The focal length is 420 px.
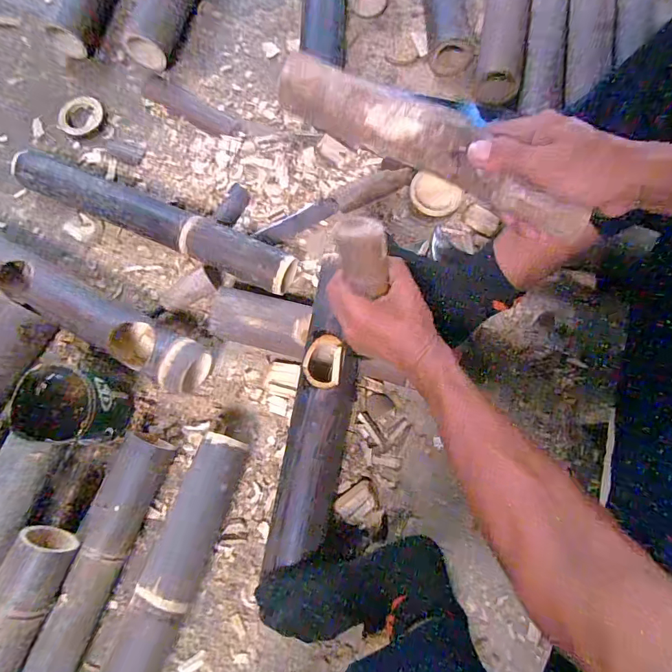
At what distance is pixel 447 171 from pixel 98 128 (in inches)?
26.12

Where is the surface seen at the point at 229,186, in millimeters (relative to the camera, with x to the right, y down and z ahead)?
(-175, -245, 697)

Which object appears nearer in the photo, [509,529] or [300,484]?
[509,529]

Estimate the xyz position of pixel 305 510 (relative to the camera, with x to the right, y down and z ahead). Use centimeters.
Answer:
(-4.2, 23.6, 57.4)

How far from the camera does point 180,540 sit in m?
0.566

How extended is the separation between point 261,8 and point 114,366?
0.718m

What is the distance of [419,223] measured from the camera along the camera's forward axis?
2.223 feet

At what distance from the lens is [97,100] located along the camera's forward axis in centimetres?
74.4

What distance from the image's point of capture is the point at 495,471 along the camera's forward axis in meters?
0.359

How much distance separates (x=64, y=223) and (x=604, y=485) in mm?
799

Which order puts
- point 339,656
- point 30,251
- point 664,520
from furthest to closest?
point 30,251
point 339,656
point 664,520

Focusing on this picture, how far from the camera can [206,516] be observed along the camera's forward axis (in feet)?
1.885

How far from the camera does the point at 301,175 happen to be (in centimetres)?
70.7

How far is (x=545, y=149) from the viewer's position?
1.081 feet

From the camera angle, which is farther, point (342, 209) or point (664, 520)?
point (342, 209)

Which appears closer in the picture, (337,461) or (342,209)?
(337,461)

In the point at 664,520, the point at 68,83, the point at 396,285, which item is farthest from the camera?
the point at 68,83

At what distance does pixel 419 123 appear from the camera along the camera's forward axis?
34.9cm

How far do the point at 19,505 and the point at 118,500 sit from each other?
10.7 cm

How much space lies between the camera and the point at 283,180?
70.4cm

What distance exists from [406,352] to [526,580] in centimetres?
21.6

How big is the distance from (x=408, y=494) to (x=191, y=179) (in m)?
0.601

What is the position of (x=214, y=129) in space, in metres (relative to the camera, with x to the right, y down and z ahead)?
(-0.211, -0.359, 0.738)
